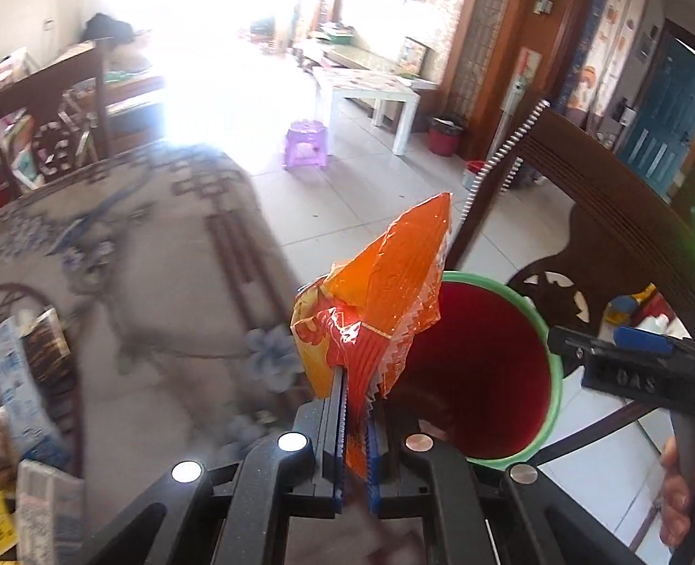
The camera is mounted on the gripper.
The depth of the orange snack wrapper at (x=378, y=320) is 10.9 centimeters.
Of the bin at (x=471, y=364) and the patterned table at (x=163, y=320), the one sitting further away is the bin.
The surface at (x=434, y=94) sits 218.6 centimeters from the camera.
